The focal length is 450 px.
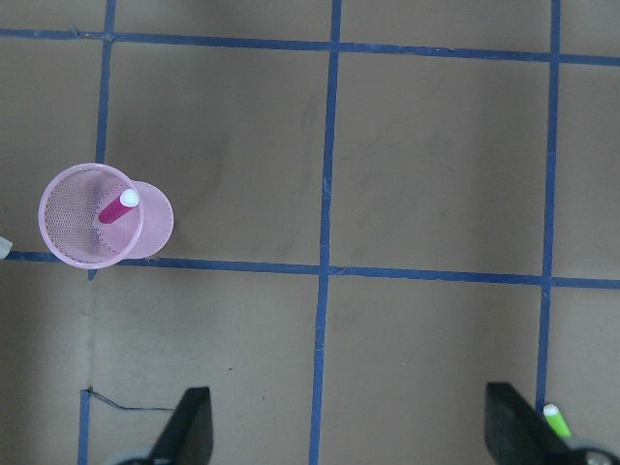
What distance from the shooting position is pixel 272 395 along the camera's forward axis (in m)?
0.482

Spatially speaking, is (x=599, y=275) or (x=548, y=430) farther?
(x=599, y=275)

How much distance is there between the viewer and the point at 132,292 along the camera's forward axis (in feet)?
1.584

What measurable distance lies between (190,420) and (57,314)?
434mm

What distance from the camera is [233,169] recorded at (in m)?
0.484

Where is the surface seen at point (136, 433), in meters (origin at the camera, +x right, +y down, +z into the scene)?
(-0.188, 0.215, 0.482)

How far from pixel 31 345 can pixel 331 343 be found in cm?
32.3

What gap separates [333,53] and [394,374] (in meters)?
0.350

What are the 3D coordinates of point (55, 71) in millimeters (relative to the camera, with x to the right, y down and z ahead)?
(-277, -174, 485)

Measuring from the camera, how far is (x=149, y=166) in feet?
1.588

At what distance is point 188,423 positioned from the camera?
121 millimetres

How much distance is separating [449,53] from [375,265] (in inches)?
9.55

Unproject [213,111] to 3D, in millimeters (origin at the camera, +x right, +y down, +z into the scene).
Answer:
(-106, -130, 484)

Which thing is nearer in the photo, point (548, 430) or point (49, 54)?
point (548, 430)

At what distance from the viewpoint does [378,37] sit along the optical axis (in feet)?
1.592

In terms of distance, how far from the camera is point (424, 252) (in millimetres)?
483

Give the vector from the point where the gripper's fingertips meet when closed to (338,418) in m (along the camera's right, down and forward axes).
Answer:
(0.017, 0.141, 0.321)

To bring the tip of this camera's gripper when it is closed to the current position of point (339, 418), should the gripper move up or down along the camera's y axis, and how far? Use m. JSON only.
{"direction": "down", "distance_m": 0.142}

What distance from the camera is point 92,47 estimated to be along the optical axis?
1.591 feet

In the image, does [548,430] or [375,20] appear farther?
[375,20]

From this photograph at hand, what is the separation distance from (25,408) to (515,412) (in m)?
0.529

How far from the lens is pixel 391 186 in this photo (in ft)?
1.587

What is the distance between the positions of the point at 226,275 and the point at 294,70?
233 mm

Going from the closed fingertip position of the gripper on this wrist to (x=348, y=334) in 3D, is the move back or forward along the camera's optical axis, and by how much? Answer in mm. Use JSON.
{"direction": "forward", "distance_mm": 322}

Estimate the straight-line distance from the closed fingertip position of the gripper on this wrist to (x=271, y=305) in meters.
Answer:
0.328
